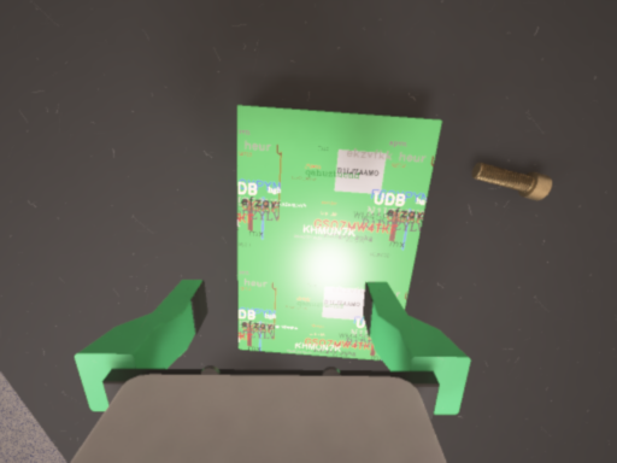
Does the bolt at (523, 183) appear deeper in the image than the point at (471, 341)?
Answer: no
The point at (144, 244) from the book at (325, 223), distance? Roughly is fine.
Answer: 155 millimetres
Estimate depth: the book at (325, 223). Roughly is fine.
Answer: 225 millimetres
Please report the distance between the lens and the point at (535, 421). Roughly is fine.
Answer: 320 millimetres
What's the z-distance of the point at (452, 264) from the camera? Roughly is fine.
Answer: 265 millimetres
